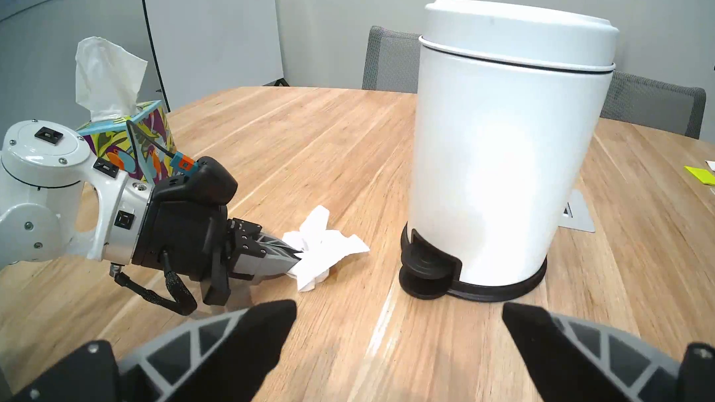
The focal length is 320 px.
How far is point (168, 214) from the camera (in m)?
0.252
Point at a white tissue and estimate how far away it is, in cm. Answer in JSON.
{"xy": [109, 74], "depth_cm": 38.1}
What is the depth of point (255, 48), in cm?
240.3
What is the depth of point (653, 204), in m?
0.515
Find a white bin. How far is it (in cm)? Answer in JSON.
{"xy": [513, 83], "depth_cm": 21.5}
